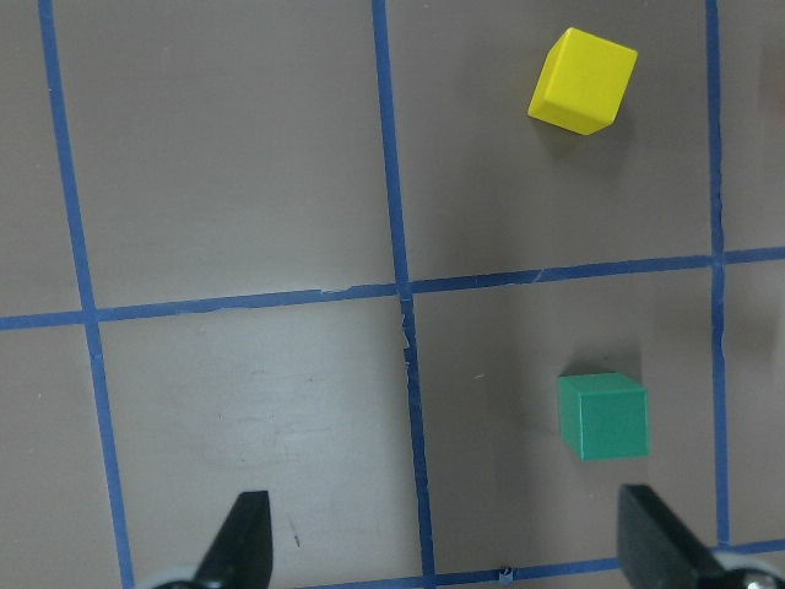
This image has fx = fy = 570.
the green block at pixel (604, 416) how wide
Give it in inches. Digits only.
2.5
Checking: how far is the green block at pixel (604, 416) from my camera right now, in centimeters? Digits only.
39.5
